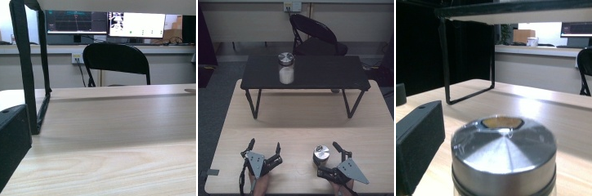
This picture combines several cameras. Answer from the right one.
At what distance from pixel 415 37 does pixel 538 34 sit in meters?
3.267

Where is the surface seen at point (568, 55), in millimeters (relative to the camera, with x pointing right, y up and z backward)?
(629, 353, -1460)

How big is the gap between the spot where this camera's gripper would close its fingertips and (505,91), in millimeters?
477

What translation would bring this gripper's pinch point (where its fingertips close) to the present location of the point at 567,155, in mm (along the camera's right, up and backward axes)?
(99, -82, -155)

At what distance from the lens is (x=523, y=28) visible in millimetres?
4157

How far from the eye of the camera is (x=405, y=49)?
1337mm

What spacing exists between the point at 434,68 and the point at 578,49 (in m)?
1.252

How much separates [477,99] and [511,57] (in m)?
1.342

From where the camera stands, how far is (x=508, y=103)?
48.9cm

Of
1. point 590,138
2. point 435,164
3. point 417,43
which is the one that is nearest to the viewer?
point 435,164

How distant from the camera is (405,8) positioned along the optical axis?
4.235 ft

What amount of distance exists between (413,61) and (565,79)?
126.4 cm

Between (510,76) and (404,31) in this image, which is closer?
(404,31)

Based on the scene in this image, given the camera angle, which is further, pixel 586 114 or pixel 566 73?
pixel 566 73

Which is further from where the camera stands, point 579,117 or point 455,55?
point 455,55

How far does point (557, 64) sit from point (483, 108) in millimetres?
1274

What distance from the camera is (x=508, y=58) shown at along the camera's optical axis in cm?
181.1

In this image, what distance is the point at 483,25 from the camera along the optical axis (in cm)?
153.3

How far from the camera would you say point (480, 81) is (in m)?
0.730

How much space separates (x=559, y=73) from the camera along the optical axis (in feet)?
5.085

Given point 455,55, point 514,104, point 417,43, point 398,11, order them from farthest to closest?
1. point 455,55
2. point 417,43
3. point 398,11
4. point 514,104

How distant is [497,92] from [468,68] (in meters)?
1.159

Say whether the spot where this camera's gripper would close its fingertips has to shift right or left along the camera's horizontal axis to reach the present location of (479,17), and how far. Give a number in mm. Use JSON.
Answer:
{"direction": "left", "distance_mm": 45}

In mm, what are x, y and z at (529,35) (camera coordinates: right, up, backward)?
(829, 1450, -4089)

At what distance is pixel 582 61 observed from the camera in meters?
1.043

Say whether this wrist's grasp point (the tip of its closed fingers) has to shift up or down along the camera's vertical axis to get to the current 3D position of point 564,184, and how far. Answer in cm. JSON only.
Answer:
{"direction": "down", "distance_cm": 10.1}

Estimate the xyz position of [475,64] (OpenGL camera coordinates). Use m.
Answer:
(-0.166, 0.304, -1.650)
